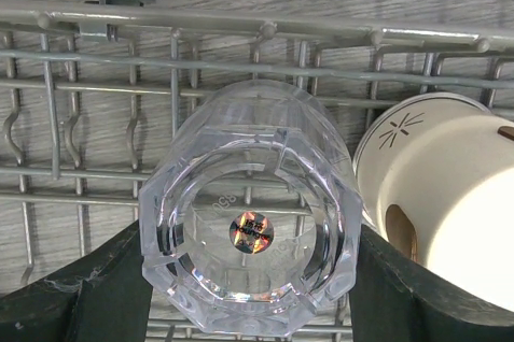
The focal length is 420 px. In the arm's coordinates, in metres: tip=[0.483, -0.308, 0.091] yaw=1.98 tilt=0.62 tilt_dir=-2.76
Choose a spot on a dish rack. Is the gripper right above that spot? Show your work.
Dish rack: pixel (18, 139)
Going straight down, the gripper lands at: (248, 231)
Gap right in the picture ≈ -0.114 m
Gap up in the picture ≈ 0.020 m
Picture right, in the arm's axes = (cos(yaw), sin(yaw)) = (cos(1.98), sin(1.98)) = (-0.398, 0.917)
Picture up, in the arm's axes = (-sin(yaw), cos(yaw)) = (-0.917, -0.398)
Move = gap right × picture right + gap up × picture up = -0.114 × (-0.398, 0.917) + 0.020 × (-0.917, -0.398) = (0.027, -0.112) m
Goal = tip + move = (0.483, -0.308) + (0.027, -0.112) = (0.510, -0.420) m
Length of the move = √(0.027² + (-0.112)²) = 0.115 m
Lined up (within 0.02 m)? 0.115 ≥ 0.02, so no
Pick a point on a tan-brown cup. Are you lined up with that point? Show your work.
Tan-brown cup: pixel (481, 214)
Going straight down, the gripper lands at: (248, 231)
Gap right in the picture ≈ 0.070 m
Gap up in the picture ≈ 0.015 m
Picture right, in the arm's axes = (cos(yaw), sin(yaw)) = (cos(1.98), sin(1.98)) = (-0.398, 0.917)
Picture up, in the arm's axes = (-sin(yaw), cos(yaw)) = (-0.917, -0.398)
Move = gap right × picture right + gap up × picture up = 0.070 × (-0.398, 0.917) + 0.015 × (-0.917, -0.398) = (-0.042, 0.058) m
Goal = tip + move = (0.483, -0.308) + (-0.042, 0.058) = (0.441, -0.250) m
Length of the move = √((-0.042)² + 0.058²) = 0.072 m
Lined up (within 0.02 m)? 0.072 ≥ 0.02, so no
